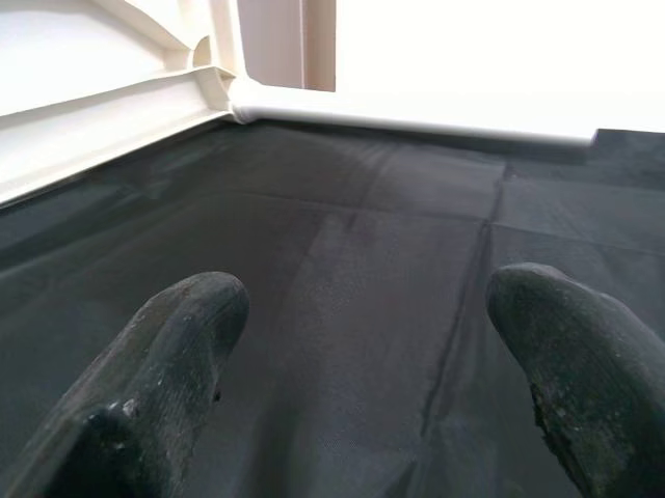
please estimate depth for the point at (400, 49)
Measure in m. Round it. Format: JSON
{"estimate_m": 0.55}
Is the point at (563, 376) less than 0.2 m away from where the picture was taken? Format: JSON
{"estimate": true}
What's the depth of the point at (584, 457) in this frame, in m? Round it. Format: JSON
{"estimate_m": 0.07}
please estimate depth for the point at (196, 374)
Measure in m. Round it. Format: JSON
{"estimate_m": 0.07}
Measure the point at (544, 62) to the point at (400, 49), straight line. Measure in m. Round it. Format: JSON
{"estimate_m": 0.17}
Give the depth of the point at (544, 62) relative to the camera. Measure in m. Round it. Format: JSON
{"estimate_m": 0.48}
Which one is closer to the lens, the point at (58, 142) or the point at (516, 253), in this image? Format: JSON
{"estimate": "point at (516, 253)"}
